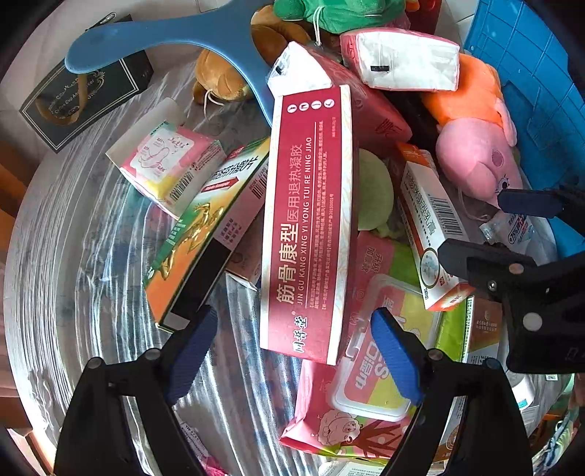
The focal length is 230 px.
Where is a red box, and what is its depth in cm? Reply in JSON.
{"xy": [307, 227], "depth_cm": 10.2}
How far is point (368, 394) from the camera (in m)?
0.109
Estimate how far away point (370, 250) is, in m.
0.147
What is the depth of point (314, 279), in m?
0.100
